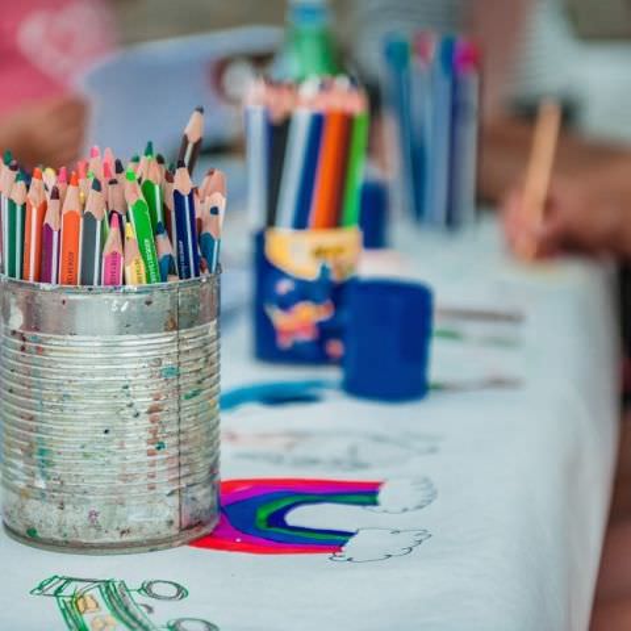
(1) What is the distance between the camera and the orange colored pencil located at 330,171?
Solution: 139.5 centimetres
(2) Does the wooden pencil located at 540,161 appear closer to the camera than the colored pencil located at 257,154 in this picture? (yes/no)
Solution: no
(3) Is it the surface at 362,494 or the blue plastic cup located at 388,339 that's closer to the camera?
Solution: the surface at 362,494
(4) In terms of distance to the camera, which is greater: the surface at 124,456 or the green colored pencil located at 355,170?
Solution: the green colored pencil located at 355,170
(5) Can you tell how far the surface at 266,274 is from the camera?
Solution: 141.0 centimetres
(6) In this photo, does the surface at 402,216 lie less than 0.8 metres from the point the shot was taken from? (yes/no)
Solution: no
